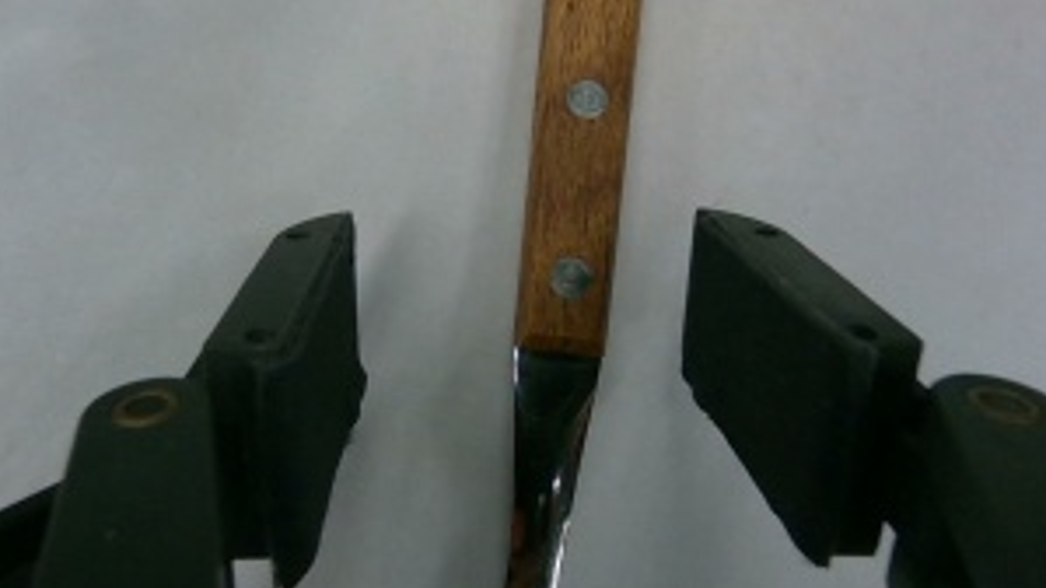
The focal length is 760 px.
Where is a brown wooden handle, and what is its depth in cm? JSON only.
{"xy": [557, 267], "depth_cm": 9.3}
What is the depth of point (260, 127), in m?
0.122
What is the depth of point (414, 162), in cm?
12.2
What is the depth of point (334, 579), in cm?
11.3
